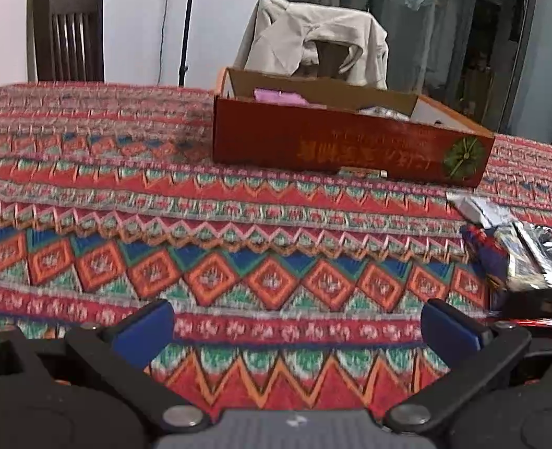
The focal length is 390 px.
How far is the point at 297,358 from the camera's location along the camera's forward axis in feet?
0.607

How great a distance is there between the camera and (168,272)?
0.230 meters

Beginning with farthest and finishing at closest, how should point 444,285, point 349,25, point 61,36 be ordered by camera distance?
point 349,25 > point 61,36 > point 444,285

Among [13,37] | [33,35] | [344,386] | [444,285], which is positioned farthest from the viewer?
[33,35]

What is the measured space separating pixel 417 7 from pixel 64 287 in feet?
8.773

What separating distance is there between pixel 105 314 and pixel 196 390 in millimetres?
68

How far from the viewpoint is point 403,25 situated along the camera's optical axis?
2.224 meters

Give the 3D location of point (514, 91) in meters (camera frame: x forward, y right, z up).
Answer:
(2.079, 1.545, 0.857)

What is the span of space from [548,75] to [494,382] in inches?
111.19

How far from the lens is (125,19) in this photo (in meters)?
1.248

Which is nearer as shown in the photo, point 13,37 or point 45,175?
point 45,175

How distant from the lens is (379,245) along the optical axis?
0.288m

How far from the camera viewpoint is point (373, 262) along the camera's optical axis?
0.268 metres

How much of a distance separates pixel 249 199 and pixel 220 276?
0.359 feet

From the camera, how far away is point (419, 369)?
183 millimetres

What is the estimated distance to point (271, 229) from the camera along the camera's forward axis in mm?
289

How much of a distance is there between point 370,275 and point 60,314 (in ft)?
0.633

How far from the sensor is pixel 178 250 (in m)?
0.251

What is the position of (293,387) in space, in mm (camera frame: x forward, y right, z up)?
(169, 7, -75)

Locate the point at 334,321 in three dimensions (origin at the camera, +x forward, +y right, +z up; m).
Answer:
(0.212, 0.032, -0.055)

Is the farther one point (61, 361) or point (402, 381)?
point (402, 381)

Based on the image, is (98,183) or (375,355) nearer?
(375,355)

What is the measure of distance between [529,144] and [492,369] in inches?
34.96
